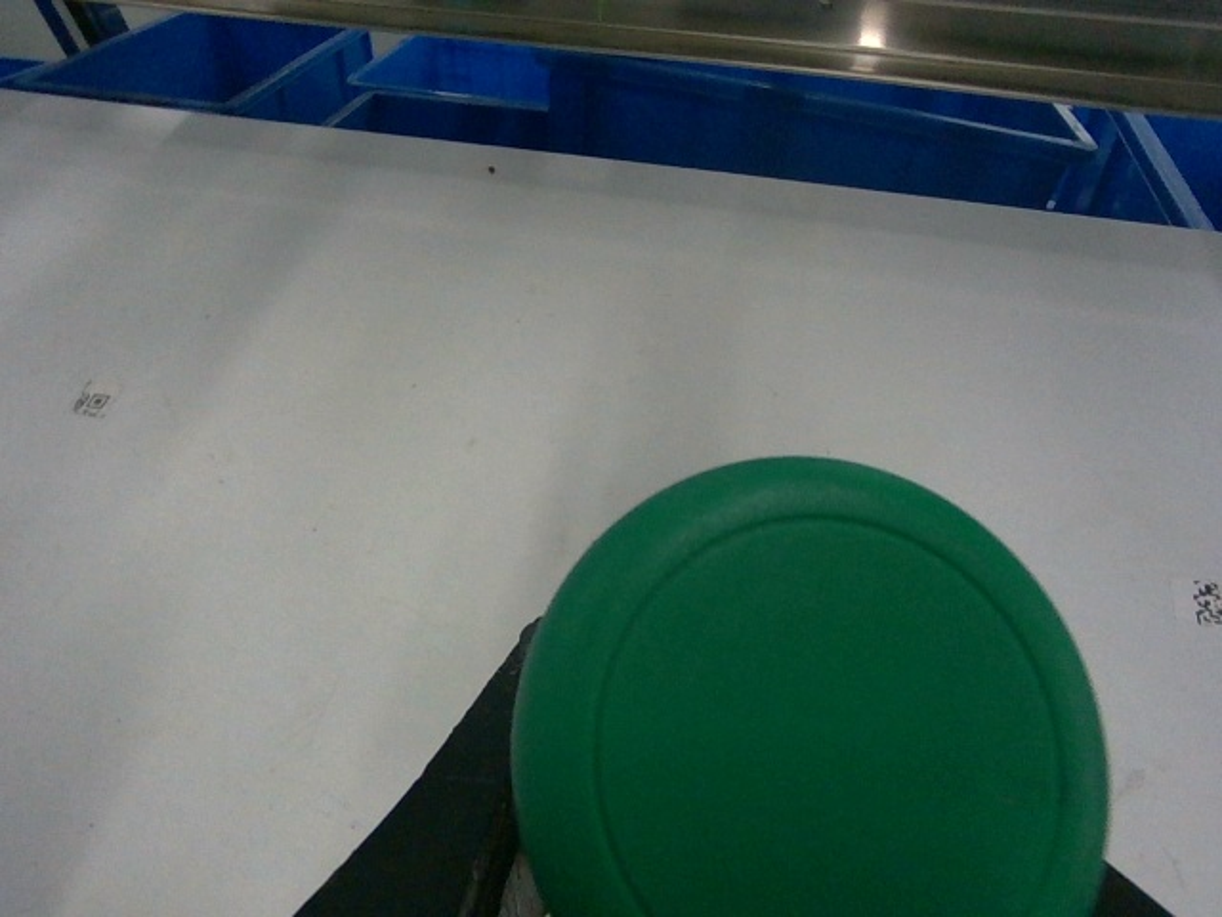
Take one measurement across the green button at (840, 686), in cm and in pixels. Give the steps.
Actual span ≈ 4.8 cm
Opposite edges: (518, 686), (1091, 686)
Apparent span = 1091 - 518 = 573 px
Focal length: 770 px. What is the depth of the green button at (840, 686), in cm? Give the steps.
Distance = focal length × actual span / apparent span = 770 × 4.8 / 573 = 6.5 cm
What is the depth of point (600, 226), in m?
0.418
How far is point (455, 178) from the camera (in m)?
0.444
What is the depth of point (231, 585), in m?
0.290
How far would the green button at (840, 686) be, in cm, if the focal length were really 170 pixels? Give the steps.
Distance = focal length × actual span / apparent span = 170 × 4.8 / 573 = 1.4 cm
